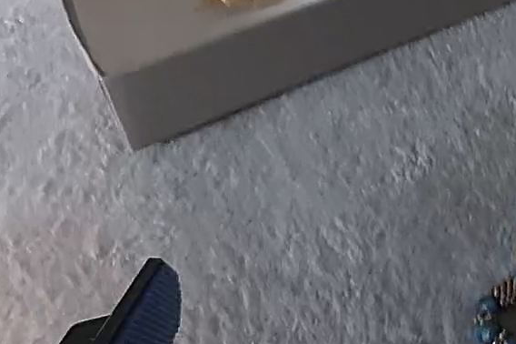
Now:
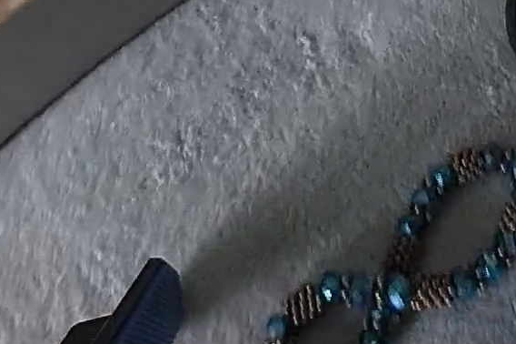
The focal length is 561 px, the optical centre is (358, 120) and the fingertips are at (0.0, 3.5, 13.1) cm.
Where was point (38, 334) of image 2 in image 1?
[270, 276]
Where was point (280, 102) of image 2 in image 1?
[496, 144]
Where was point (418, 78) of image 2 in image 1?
out of view
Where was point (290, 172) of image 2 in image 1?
[502, 198]
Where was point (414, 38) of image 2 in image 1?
out of view
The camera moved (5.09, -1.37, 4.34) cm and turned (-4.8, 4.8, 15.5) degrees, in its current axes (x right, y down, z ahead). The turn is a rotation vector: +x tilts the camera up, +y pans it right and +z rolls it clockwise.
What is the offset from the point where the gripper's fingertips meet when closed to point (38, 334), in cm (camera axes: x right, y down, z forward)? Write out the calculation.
Same point in image 1: (270, 276)
Lens distortion: too large to triangulate
Estimated depth ≈ 11.4 cm
Right of the camera ≈ -7.8 cm
Down from the camera ≈ 5.2 cm
From the fingertips = (right, down, depth) - fingertips = (-7.8, 5.2, 11.4) - (0.0, 3.5, 13.1) = (-7.8, 1.7, -1.7) cm
Would closing now pinch that exact spot? no
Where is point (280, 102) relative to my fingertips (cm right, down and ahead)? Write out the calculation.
Same point in image 1: (496, 144)
Lens distortion: small
Corrected for the turn = (496, 144) rotated by (4.8, -4.8, -15.5) degrees = (443, 67)
Shift in x = 443 - 280 = 163 px
Pixels from centre = 443 - 358 = 85 px
Depth = (focal length * move right - pixels from centre * move ahead) / shift = (561 * 5.09 - 85 * 4.34) / 163 = (2855.49 - 368.9) / 163 = 2486.59 / 163 = 15.3 cm
Right of the camera = (x - centre x) * depth / focal length = (280 - 358) * 15.3 / 561 = -2.1 cm
Down from the camera = (y - centre y) * depth / focal length = (102 - 120) * 15.3 / 561 = -0.5 cm
From the fingertips = (right, down, depth) - fingertips = (-2.1, -0.5, 15.3) - (0.0, 3.5, 13.1) = (-2.1, -4.0, 2.2) cm
Would closing now pinch that exact spot? no
